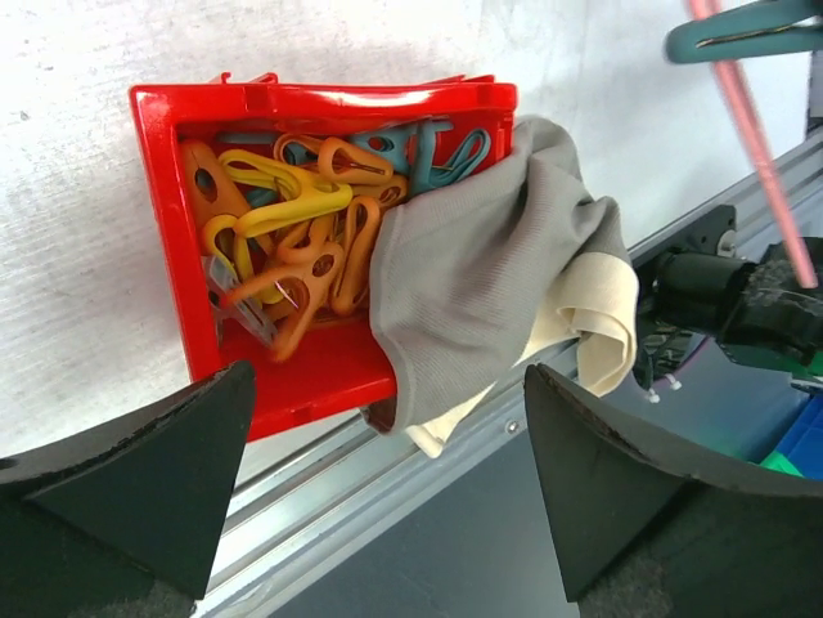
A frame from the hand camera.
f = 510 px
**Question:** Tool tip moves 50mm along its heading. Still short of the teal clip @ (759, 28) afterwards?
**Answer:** yes

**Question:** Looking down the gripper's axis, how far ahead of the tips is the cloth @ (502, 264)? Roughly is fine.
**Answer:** 86mm

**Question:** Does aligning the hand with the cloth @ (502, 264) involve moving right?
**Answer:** yes

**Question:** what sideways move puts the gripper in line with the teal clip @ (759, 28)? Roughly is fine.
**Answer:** right 115mm

